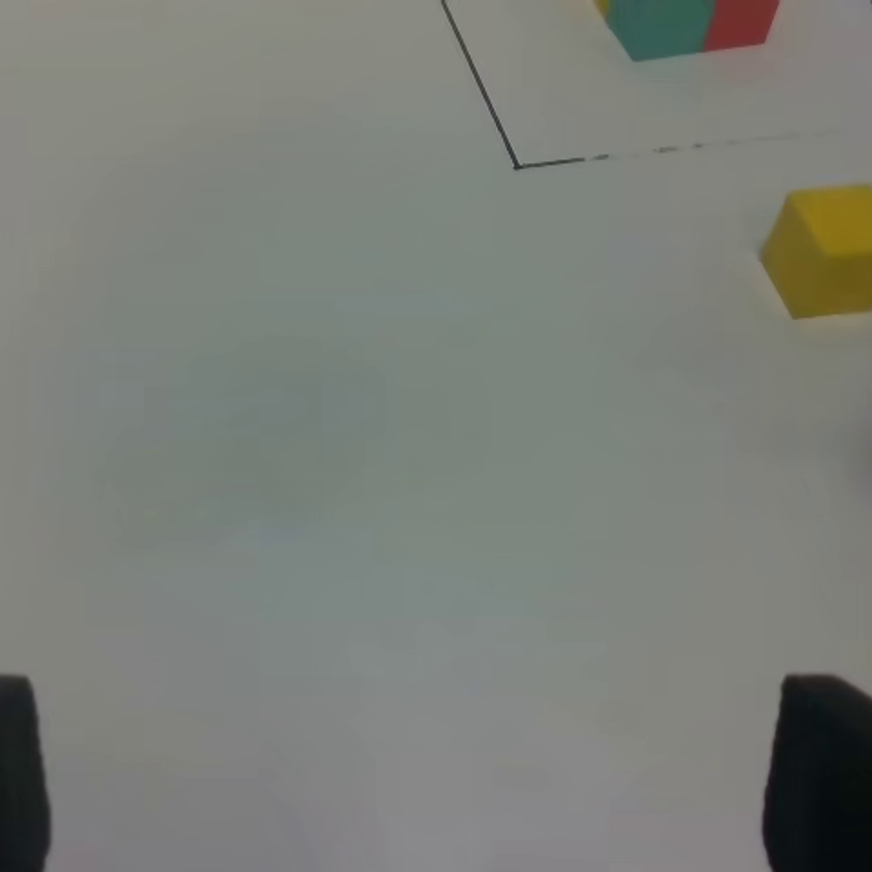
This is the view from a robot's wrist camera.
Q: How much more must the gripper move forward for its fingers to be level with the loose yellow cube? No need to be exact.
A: 0.35 m
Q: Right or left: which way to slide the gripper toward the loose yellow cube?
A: right
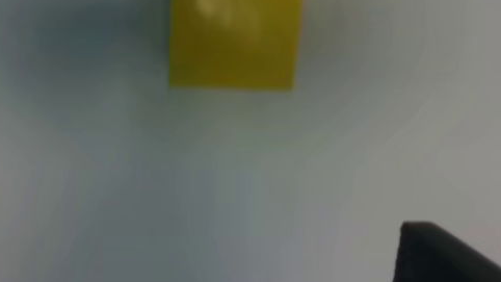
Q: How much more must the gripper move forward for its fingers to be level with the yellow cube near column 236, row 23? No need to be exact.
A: 0.09 m
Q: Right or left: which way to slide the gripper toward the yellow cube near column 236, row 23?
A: right
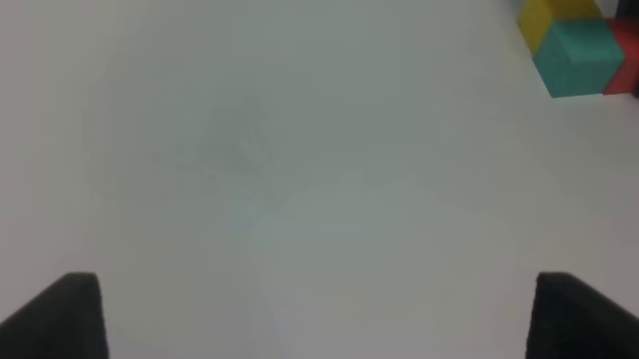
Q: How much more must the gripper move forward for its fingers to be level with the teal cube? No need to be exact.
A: 0.32 m
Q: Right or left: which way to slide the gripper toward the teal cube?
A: right
